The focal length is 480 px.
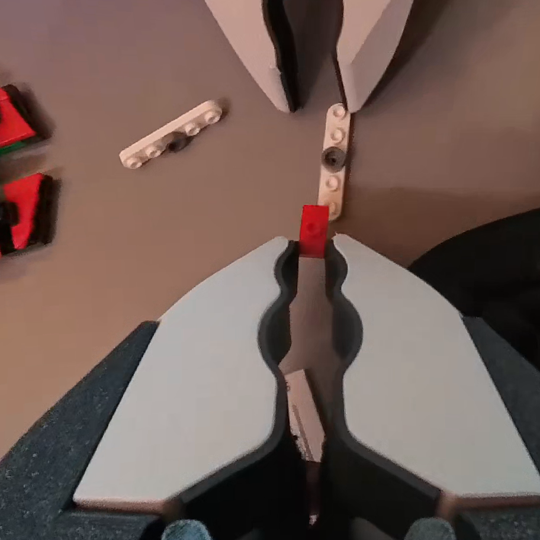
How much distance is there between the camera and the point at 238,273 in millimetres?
111

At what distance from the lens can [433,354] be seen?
84 mm

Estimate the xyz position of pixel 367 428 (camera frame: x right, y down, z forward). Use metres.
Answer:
(0.016, 0.025, 0.072)

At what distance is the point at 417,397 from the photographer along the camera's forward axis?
3.00 inches

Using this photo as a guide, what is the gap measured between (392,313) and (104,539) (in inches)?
2.44

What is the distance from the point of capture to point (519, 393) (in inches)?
2.96

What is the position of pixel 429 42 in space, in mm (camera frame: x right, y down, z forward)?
(55, -76, 156)

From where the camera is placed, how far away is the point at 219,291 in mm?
106

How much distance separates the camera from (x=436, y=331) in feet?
0.29

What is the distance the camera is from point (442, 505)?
2.41 inches

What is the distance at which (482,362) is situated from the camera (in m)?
0.08

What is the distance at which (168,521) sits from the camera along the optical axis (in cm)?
6.4

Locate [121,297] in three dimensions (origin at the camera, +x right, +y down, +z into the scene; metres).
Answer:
(-0.051, 0.010, 0.174)

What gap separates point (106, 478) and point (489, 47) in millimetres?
162
